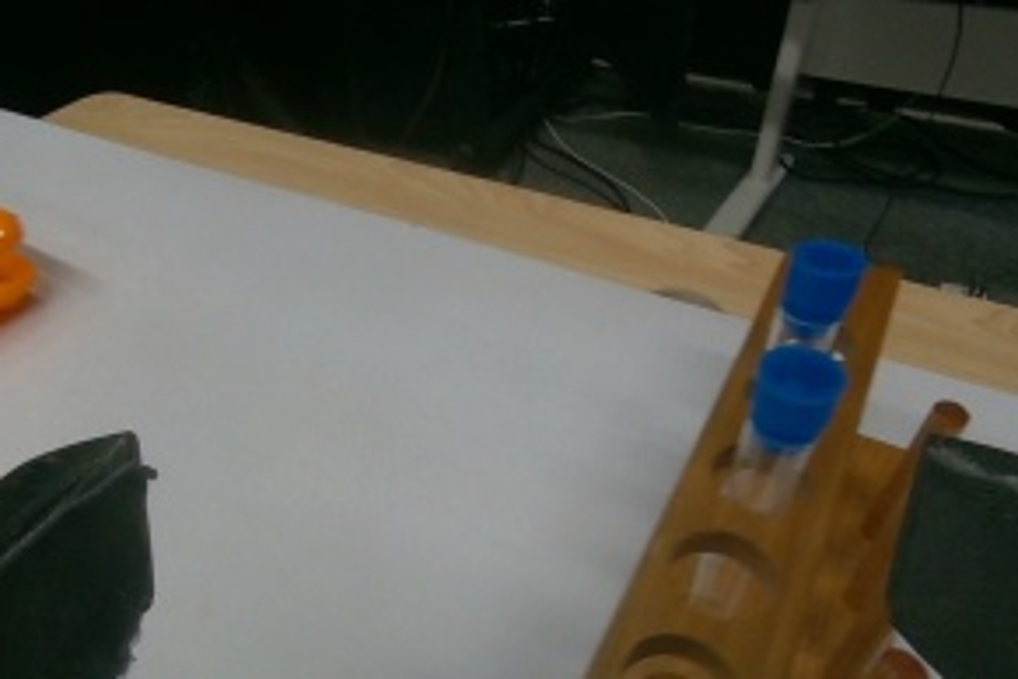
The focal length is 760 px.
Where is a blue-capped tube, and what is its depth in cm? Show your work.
Pixel: (799, 376)
Edge pixels: (751, 413), (814, 443)
Size in the image = sqrt((814 - 751)^2 + (443 - 413)^2) = 70 px
Real size ≈ 1.3 cm
Distance from the camera = focal length * real size / size in the image = 760 * 1.3 / 70 = 14.1 cm
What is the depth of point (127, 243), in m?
0.440
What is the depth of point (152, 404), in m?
0.340
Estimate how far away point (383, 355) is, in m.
0.354
